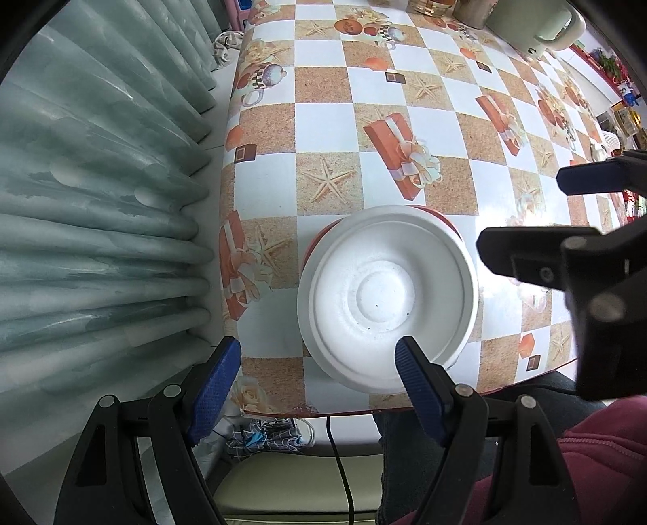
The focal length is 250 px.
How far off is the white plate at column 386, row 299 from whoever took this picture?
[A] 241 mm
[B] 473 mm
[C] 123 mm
A
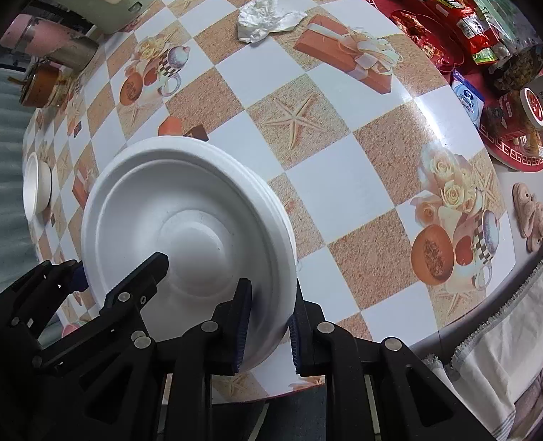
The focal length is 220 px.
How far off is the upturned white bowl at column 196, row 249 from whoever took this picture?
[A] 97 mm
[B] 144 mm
B
